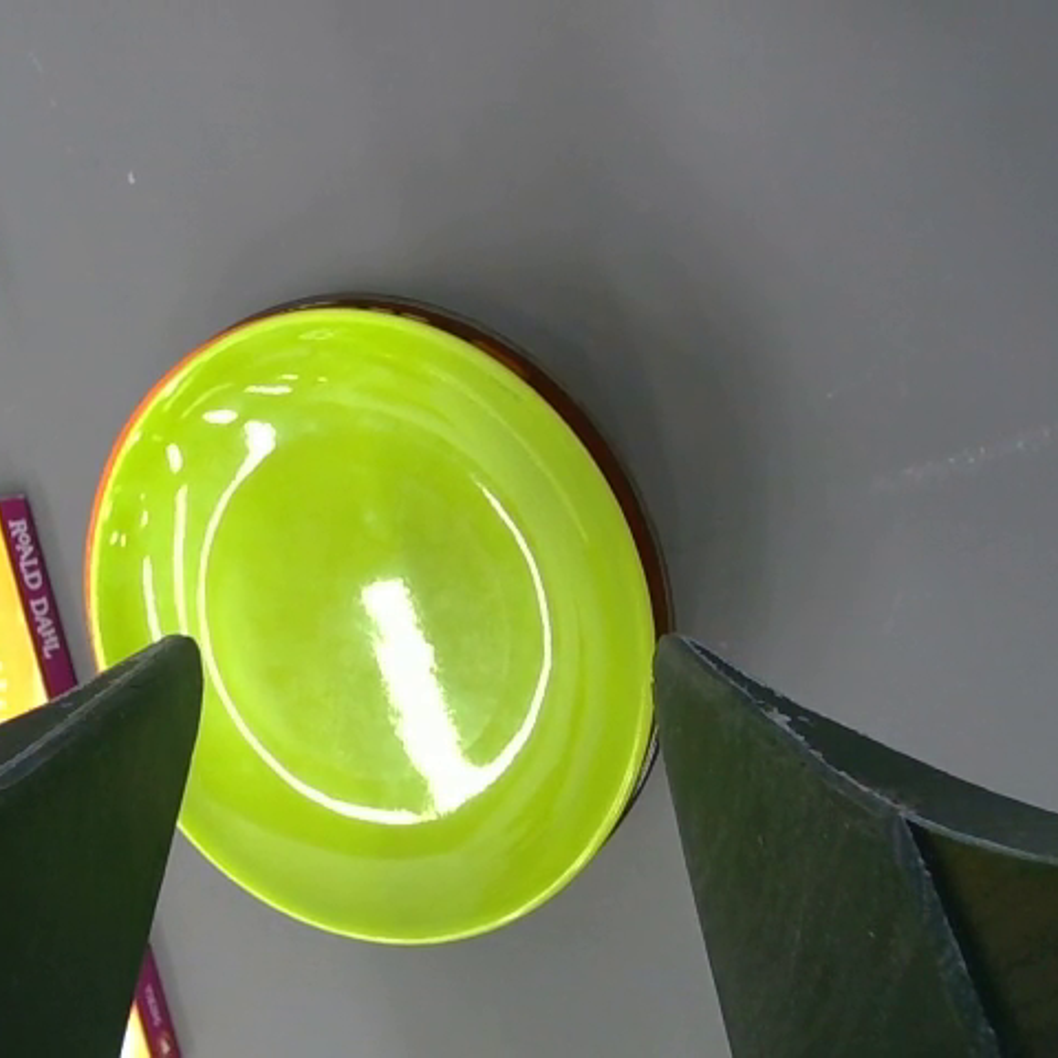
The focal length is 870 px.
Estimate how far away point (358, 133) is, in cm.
21.4
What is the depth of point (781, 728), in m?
0.10
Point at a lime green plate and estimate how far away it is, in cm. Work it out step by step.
Position in the image: (391, 549)
Endpoints: (234, 332), (524, 911)
Size in the image = sqrt((524 - 234)**2 + (911 - 332)**2) = 648 px
Physical size ~ 15.0 cm
Depth = focal length * physical size / size in the image = 870 * 15.0 / 648 = 20.1 cm
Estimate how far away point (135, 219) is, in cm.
24.2
